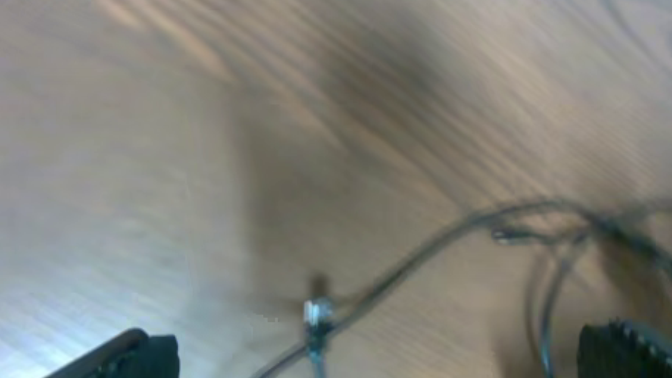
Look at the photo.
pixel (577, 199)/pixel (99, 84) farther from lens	pixel (577, 199)
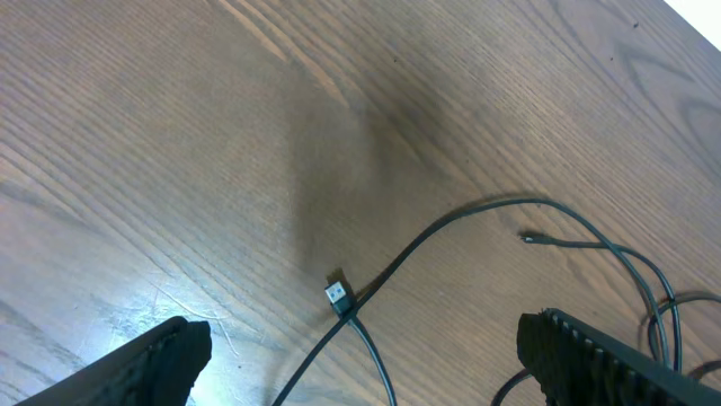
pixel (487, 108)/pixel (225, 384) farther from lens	pixel (487, 108)
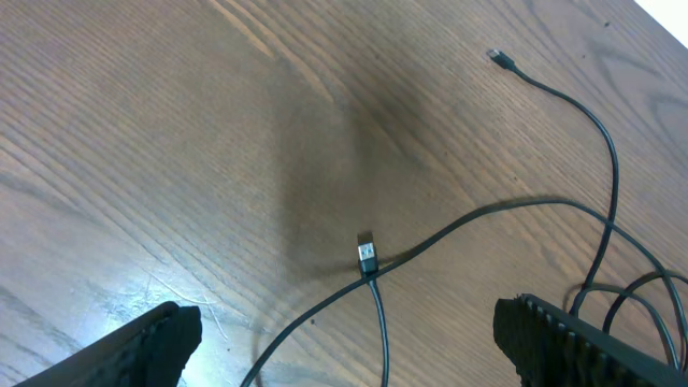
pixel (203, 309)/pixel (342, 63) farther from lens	pixel (342, 63)
